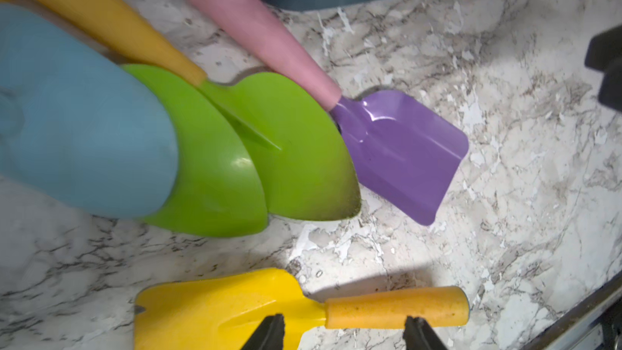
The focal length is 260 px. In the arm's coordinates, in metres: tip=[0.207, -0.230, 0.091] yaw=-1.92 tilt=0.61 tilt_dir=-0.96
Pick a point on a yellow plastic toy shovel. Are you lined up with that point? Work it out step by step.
Yellow plastic toy shovel: pixel (211, 319)
Going straight down, the gripper lands at: (297, 267)
Gap right in the image ≈ -0.050 m
Gap up in the image ≈ -0.018 m
Image right, in the arm's axes = (cos(yaw), sin(yaw)) = (cos(-1.92), sin(-1.92)) = (-0.342, -0.940)
Image up, in the arm's axes = (-sin(yaw), cos(yaw)) = (0.940, -0.342)
Move = gap right · image right + gap up · image up = -0.050 · (-0.342, -0.940) + (-0.018) · (0.940, -0.342) = (0.000, 0.053) m
Target = tip + move = (0.207, -0.230) + (0.000, 0.053) = (0.207, -0.177) m
Length of the move = √(0.000² + 0.053²) = 0.053 m
Lined up (within 0.02 m)? 0.053 ≥ 0.02, so no
